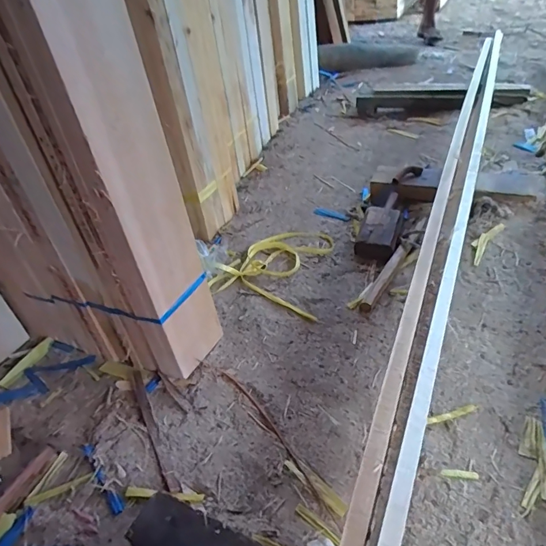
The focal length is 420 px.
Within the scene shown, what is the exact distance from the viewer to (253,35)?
1789 millimetres

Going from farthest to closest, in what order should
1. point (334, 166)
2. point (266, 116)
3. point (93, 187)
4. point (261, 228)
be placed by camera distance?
point (266, 116), point (334, 166), point (261, 228), point (93, 187)

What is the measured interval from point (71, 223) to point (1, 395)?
24.32 inches

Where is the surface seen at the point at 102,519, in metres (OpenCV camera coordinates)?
(-0.332, 0.478, 0.823)

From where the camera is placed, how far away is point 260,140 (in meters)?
2.032

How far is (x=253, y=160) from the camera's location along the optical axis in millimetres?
2005

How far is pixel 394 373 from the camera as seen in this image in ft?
2.568

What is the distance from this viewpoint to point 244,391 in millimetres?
1016

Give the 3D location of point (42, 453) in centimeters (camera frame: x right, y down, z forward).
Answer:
(-50.5, 39.6, 93.0)

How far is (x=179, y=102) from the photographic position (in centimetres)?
124.0

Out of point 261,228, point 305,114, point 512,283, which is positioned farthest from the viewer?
point 305,114

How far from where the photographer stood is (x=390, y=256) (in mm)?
1321

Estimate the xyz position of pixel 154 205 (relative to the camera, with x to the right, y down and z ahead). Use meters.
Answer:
(-0.231, -0.131, 0.828)

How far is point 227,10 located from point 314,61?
100.5 centimetres

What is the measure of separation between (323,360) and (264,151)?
4.178ft

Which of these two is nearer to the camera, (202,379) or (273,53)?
(202,379)

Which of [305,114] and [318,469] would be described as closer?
[318,469]

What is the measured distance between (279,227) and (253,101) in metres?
0.685

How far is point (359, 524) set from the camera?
60.0 cm

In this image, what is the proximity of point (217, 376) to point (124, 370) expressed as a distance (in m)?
0.272

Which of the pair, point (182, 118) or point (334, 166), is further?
point (334, 166)

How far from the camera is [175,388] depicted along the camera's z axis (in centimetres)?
106.0

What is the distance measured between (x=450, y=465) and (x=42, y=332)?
1147 mm
